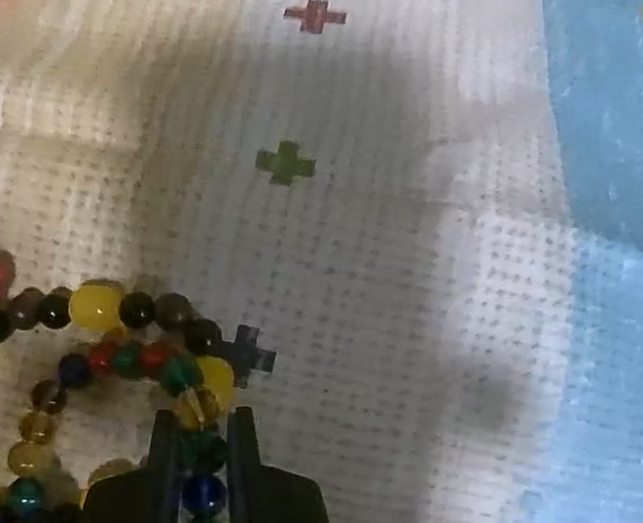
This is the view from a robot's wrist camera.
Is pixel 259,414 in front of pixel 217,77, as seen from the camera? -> Yes.
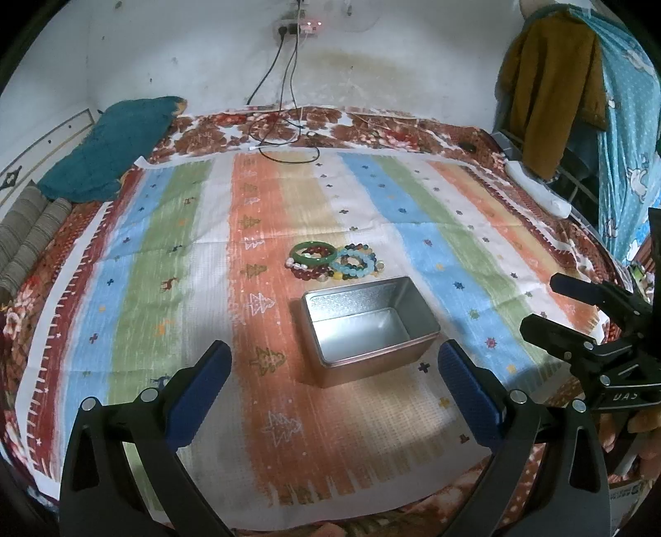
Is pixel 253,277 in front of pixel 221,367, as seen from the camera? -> No.
